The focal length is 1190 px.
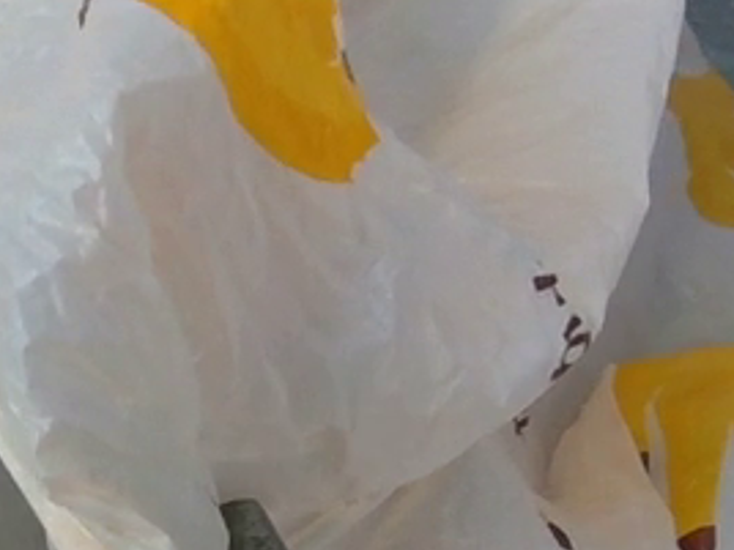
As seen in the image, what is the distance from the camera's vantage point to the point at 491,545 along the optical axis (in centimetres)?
22.4

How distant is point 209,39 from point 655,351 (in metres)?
0.210

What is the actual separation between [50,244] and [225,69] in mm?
29

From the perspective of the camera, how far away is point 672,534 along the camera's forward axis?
0.858ft

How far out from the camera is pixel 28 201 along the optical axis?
0.104 metres

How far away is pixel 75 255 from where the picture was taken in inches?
3.93

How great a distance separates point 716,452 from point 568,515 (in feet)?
0.165

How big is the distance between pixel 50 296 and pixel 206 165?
0.026 meters

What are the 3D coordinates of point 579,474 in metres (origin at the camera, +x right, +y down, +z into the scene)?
(0.046, 0.044, 0.263)

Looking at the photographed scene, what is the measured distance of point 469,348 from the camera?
5.87 inches

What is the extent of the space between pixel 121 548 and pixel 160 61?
0.156 feet

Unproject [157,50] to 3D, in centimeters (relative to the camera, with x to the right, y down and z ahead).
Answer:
(-2.0, -2.1, 11.5)

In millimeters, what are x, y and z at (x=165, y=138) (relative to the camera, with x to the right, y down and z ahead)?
(-19, -13, 112)

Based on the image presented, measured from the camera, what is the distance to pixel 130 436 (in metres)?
0.098

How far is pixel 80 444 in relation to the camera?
9.4 centimetres

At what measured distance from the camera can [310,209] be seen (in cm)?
12.9

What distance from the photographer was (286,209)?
12.6 cm
